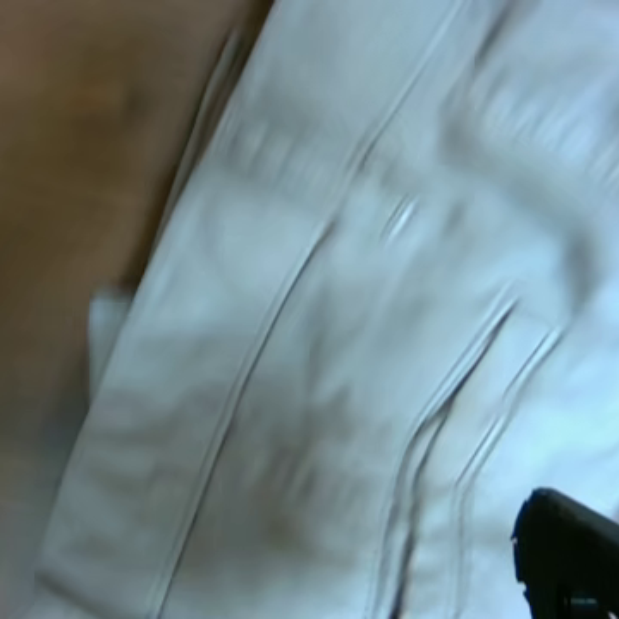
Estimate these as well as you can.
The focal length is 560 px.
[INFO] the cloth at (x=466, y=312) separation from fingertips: 12.6 cm
